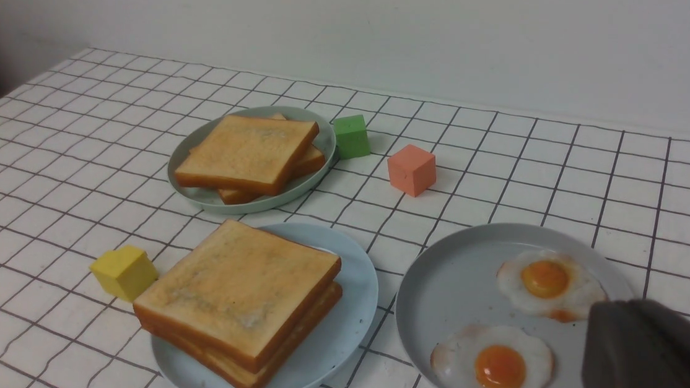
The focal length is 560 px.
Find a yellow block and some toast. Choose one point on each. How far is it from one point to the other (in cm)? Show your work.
Yellow block: at (124, 270), depth ≈ 50.3 cm
Toast: at (231, 298), depth ≈ 44.2 cm
Difference in the image plane ≈ 11.5 cm
Depth difference = 50.3 - 44.2 = 6.1 cm
Distance = sqrt(difference in the image plane^2 + depth difference^2) = sqrt(11.5^2 + 6.1^2) = 13.0 cm
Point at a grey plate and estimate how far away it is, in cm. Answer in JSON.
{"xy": [449, 298], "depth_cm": 48.2}
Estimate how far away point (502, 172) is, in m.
0.61
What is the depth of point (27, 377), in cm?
46.9
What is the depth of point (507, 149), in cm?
63.8
